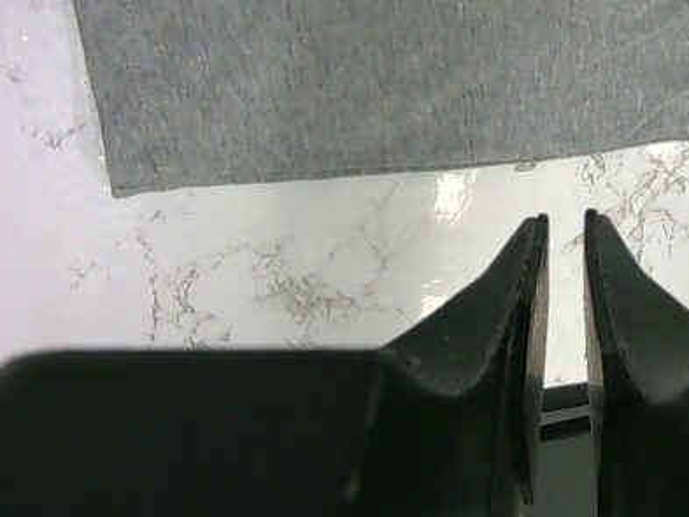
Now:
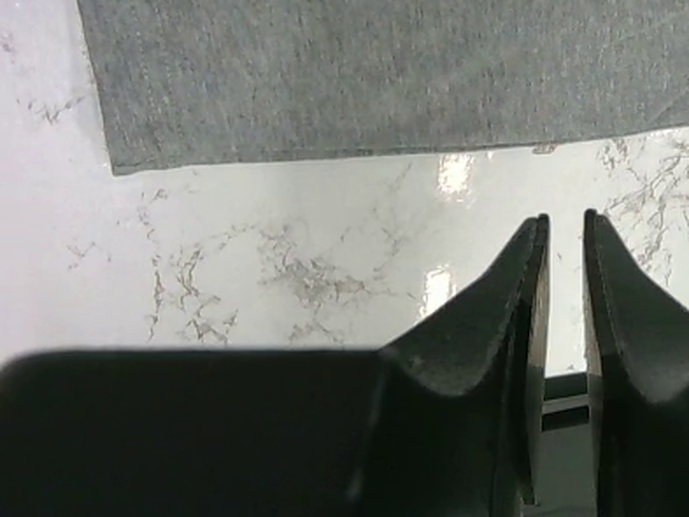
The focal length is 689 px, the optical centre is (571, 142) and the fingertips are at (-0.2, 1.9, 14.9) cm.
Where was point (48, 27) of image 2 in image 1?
[52, 59]
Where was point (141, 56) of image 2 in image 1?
[139, 85]
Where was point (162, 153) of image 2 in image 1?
[159, 175]
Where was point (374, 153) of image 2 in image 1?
[361, 173]
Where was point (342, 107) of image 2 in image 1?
[330, 130]
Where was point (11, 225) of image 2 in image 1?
[15, 247]
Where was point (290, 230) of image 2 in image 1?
[282, 248]
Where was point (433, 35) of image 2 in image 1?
[416, 60]
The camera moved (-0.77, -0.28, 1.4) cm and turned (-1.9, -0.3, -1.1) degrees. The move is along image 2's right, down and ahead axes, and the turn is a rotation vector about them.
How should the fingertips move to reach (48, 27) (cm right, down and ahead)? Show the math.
In image 1: (52, 59)
Lens distortion: small
With the camera's turn undone = (52, 59) rotated by (1.9, 0.3, 1.1) degrees = (57, 26)
Parallax in x = 57 - 48 = 9 px, too small to triangulate
Depth ~ 20.6 cm
Right of the camera ~ -15.9 cm
Down from the camera ~ -3.5 cm
From the fingertips = (right, down, depth) - fingertips = (-15.9, -3.5, 20.6) - (-0.2, 1.9, 14.9) = (-15.7, -5.4, 5.7) cm
Between the fingers? no
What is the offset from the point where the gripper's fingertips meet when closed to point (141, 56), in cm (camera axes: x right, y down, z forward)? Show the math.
In image 1: (139, 85)
Lens distortion: small
With the camera's turn undone = (139, 85) rotated by (1.9, 0.3, 1.1) degrees = (144, 54)
Parallax in x = 144 - 141 = 3 px, too small to triangulate
Depth ~ 21.8 cm
Right of the camera ~ -13.8 cm
Down from the camera ~ -2.8 cm
From the fingertips = (right, down, depth) - fingertips = (-13.8, -2.8, 21.8) - (-0.2, 1.9, 14.9) = (-13.6, -4.7, 6.9) cm
Between the fingers? no
